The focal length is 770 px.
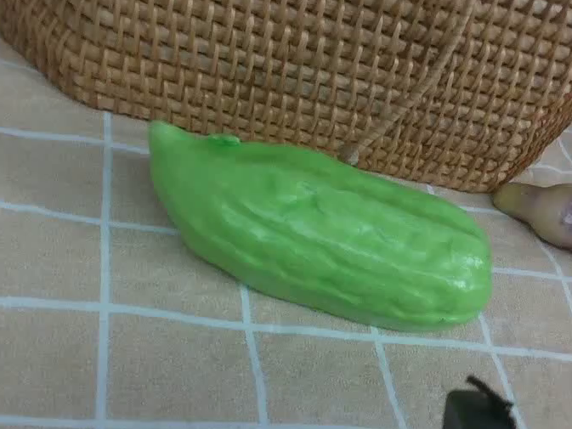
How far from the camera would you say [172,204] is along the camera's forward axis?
0.251 m

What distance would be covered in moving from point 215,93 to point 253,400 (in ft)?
0.399

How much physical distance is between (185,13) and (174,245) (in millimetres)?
82

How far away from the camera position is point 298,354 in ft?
0.847

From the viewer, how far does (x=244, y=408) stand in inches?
9.25

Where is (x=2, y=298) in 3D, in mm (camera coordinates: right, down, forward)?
(-87, 26, 233)

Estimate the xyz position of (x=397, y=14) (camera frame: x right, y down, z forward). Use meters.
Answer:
(0.038, -0.069, 0.271)

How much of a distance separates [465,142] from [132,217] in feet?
0.457

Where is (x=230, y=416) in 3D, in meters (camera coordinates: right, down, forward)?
(-0.017, 0.062, 0.231)

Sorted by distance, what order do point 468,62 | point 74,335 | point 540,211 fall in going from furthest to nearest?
point 540,211 > point 468,62 > point 74,335

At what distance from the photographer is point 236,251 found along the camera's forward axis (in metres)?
0.245

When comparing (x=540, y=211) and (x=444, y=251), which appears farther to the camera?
(x=540, y=211)

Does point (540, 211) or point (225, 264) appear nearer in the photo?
point (225, 264)

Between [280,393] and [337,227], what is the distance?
0.186ft

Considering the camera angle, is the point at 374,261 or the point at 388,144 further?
the point at 388,144

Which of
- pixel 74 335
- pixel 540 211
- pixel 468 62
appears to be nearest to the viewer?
pixel 74 335

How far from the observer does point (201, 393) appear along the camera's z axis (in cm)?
23.3

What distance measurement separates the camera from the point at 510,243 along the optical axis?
34.8 centimetres

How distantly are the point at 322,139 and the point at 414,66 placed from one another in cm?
4.6

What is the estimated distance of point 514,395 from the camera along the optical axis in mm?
280

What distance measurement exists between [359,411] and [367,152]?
0.368 feet

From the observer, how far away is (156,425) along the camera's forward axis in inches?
8.66

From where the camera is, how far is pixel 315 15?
0.273 meters
